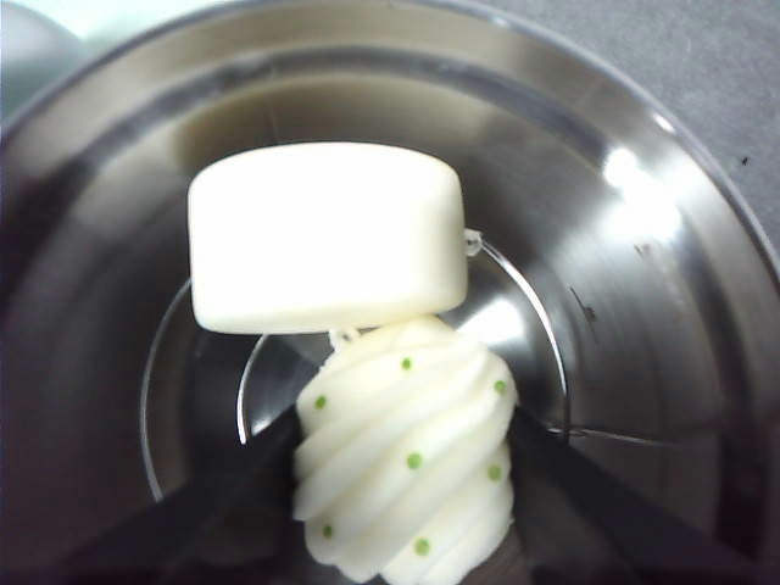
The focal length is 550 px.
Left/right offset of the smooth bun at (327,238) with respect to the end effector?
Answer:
0.014 m left
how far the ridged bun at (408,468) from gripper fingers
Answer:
0.027 m
